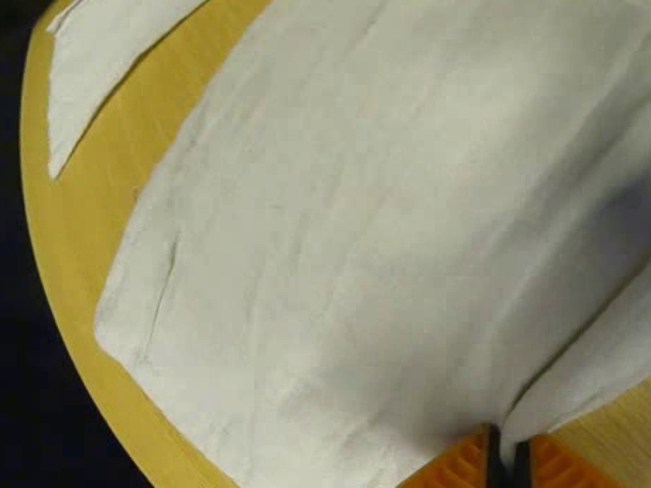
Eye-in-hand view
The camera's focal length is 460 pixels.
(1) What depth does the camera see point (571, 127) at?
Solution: approx. 4.8 inches
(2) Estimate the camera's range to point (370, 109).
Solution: approx. 6.1 inches
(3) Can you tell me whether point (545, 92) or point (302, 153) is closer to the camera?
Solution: point (545, 92)
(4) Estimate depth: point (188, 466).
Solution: approx. 8.1 inches
